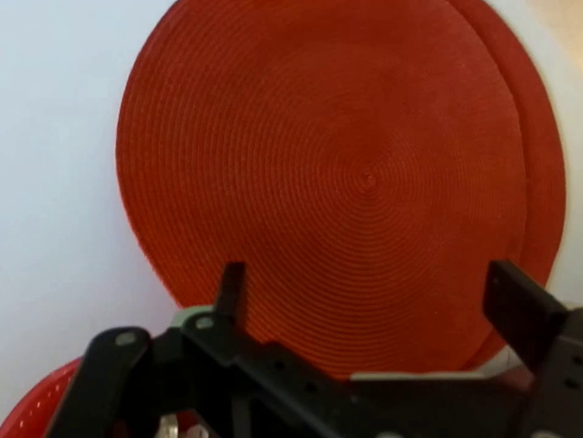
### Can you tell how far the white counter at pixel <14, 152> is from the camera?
25.6 centimeters

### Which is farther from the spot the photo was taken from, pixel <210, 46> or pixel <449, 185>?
pixel <449, 185>

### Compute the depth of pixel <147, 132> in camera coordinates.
28.5 centimeters

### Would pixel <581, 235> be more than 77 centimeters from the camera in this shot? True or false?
false

